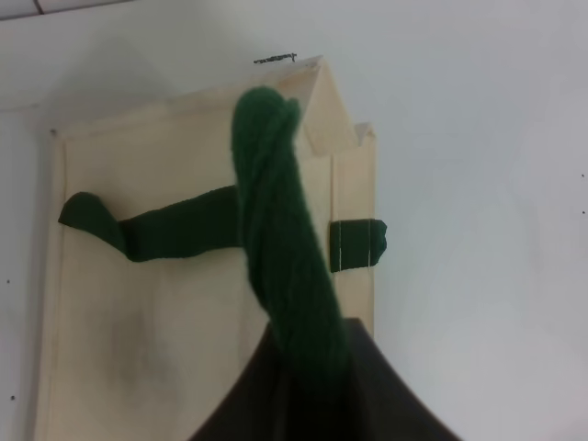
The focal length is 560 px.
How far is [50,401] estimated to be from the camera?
395 mm

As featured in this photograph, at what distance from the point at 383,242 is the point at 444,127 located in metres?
0.11

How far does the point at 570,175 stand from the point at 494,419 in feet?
0.67

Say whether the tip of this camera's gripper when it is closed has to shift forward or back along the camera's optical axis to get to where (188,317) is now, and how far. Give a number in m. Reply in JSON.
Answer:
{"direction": "forward", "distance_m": 0.258}

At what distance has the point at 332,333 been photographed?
9.6 cm

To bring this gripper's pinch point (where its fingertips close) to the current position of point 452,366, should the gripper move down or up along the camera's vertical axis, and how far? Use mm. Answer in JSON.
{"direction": "down", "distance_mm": 74}

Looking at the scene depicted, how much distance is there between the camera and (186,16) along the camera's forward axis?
0.46 metres

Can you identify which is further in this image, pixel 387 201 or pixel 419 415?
pixel 387 201

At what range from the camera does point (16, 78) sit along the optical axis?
1.425ft

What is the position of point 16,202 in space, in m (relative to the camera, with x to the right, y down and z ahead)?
(-0.209, -0.016, 0.418)

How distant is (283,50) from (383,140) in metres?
0.10

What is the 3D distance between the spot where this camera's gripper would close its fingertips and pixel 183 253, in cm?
26.2

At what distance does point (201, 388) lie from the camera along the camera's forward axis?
37.3 centimetres

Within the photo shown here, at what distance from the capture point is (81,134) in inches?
16.91

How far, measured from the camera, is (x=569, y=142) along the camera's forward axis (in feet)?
1.52

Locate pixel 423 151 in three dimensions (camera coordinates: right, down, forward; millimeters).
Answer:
(97, -57, 436)

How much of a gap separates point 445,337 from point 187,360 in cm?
18.5

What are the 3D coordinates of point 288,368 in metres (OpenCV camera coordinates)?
(-0.002, 0.025, 0.098)

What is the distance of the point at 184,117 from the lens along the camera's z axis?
0.41 m

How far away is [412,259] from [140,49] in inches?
10.76

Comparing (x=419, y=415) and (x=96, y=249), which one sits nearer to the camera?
(x=419, y=415)

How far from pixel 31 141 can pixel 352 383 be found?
40.5 cm

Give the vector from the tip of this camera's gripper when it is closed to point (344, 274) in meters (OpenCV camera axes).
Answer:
(0.029, 0.005, 0.268)

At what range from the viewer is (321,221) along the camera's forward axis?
1.283ft
